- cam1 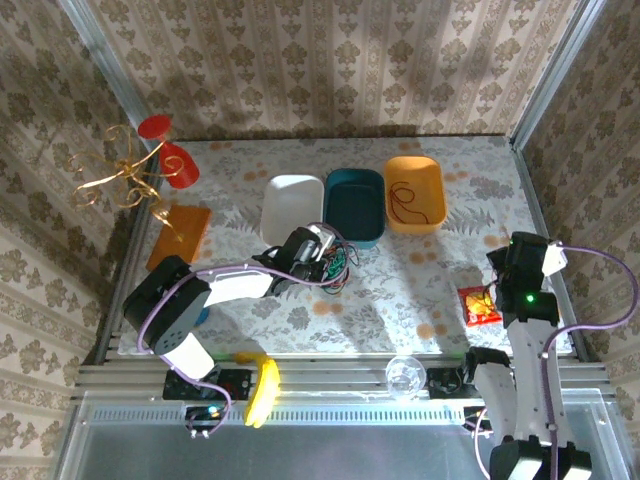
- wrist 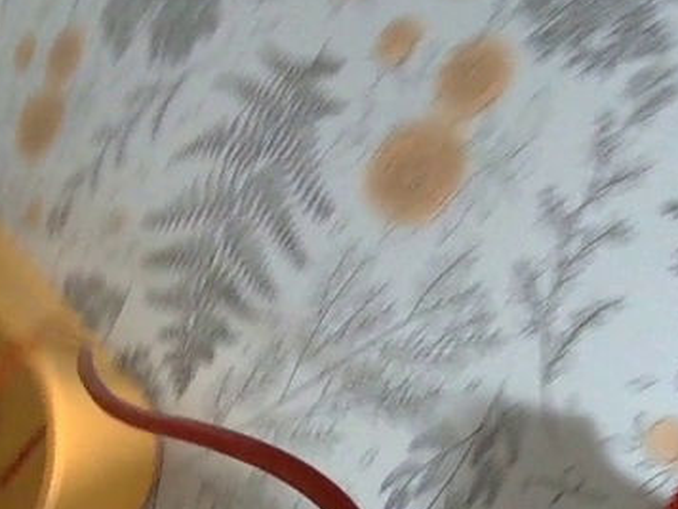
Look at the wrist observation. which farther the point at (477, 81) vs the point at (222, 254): point at (222, 254)
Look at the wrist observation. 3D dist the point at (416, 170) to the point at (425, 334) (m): 0.062
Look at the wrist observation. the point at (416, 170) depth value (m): 0.281
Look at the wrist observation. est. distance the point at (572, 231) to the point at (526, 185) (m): 0.024
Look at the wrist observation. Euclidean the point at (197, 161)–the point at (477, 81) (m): 0.135
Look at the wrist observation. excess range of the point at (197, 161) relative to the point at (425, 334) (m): 0.080
